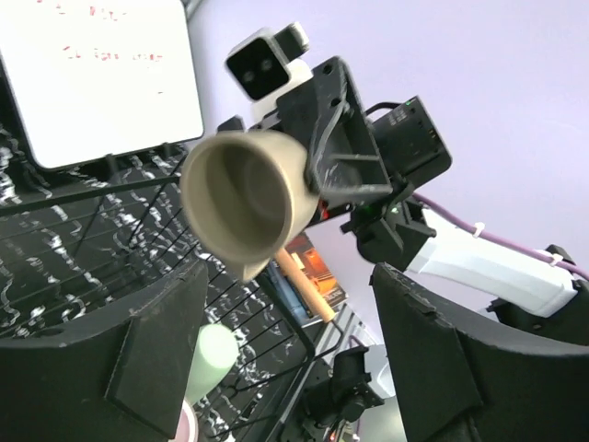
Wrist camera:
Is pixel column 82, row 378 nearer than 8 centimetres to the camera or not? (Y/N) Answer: Y
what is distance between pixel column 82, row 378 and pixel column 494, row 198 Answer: 76.5 centimetres
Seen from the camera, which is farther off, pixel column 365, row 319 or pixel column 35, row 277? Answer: pixel column 365, row 319
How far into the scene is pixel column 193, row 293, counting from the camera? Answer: 13.1 centimetres
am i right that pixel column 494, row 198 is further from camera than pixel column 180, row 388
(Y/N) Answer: Y
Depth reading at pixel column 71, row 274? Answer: 46.7 centimetres
